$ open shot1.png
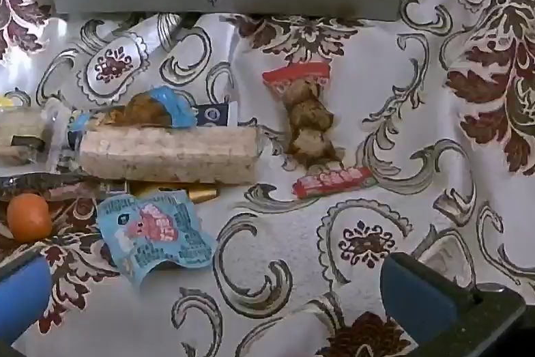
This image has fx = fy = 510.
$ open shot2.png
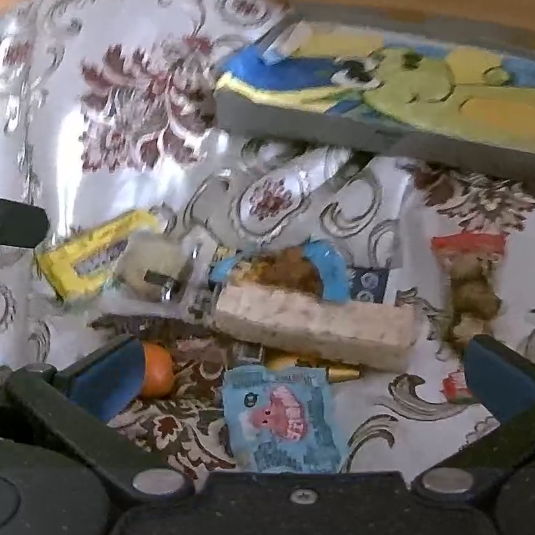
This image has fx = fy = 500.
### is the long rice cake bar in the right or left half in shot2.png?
right

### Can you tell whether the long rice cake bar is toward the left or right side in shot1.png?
left

